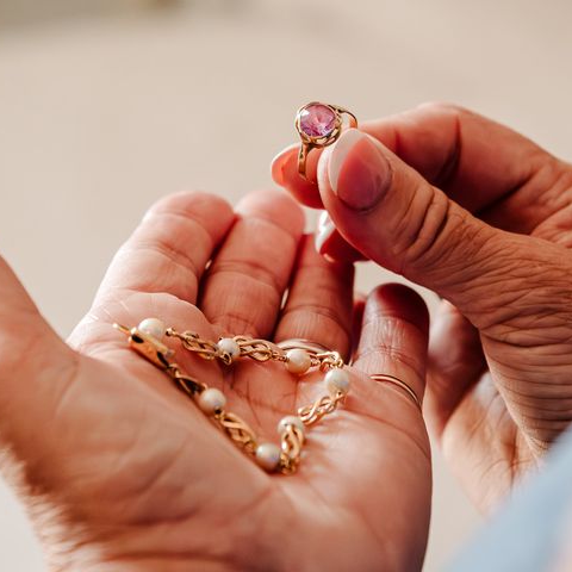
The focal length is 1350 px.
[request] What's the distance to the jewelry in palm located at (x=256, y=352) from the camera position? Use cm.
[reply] 34.2 cm.
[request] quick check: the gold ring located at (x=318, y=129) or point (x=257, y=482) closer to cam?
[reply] Point (x=257, y=482).
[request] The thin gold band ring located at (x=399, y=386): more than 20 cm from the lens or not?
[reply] Yes.
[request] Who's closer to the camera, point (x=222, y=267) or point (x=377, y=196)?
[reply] Point (x=377, y=196).
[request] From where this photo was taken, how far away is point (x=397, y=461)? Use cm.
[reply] 31.1 cm.
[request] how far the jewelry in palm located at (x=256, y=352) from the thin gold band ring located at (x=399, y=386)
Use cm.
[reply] 3.8 cm.
